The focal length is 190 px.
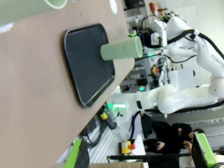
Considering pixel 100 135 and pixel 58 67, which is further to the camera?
pixel 100 135

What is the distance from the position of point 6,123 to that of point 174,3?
533.1 centimetres

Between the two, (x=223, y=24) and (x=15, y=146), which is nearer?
(x=15, y=146)

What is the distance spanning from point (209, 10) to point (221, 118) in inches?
113.72

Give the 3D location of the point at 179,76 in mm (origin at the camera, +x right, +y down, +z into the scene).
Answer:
(951, -96, 2634)

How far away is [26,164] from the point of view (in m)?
0.381

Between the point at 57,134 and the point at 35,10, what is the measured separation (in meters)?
0.327

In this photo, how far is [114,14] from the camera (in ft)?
3.357

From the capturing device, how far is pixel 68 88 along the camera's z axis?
0.573 metres

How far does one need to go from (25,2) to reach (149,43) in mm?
707

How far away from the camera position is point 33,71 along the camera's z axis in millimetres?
447

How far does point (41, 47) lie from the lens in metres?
0.482

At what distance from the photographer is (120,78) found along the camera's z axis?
100.1 cm

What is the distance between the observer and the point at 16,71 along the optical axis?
396 mm

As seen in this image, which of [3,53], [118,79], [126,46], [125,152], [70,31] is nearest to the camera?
[3,53]

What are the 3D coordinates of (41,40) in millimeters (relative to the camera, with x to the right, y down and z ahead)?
(-187, -111, 479)

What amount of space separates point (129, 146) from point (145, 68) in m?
1.500

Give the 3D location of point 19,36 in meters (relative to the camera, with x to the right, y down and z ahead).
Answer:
(-0.216, -0.106, 0.407)

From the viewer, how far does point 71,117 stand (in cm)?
56.8

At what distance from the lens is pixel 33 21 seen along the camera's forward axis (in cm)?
45.5

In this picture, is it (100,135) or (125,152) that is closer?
(100,135)

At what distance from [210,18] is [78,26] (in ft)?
16.696

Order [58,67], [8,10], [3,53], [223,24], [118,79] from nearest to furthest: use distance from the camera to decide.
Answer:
[8,10] < [3,53] < [58,67] < [118,79] < [223,24]
